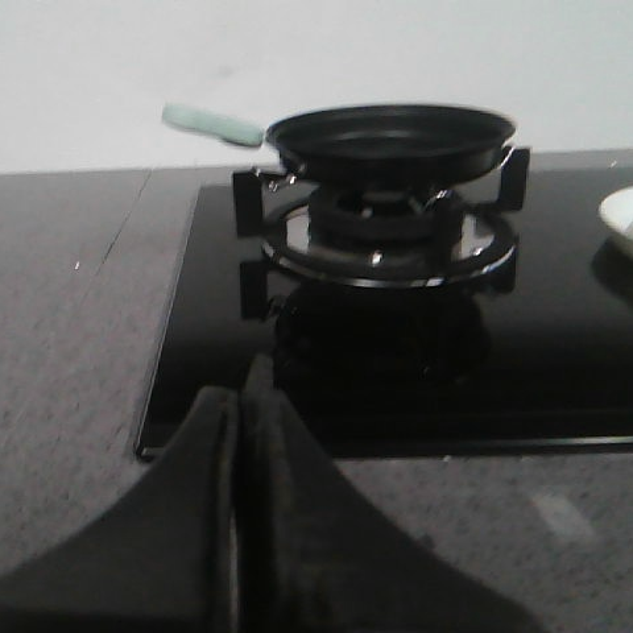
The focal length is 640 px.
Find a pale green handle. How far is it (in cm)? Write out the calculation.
Position in the image: (240, 132)
Edges: (163, 110), (263, 139)
Span in pixels = sqrt((263 - 163)**2 + (139 - 110)**2) = 104 px
Actual span ~ 6.3 cm
Distance from the camera = focal length * actual span / span in pixels = 640 * 6.3 / 104 = 38.8 cm
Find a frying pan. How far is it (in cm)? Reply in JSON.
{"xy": [408, 141], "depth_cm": 50.6}
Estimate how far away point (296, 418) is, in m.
0.109
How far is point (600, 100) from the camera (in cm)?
70.8
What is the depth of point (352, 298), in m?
0.392
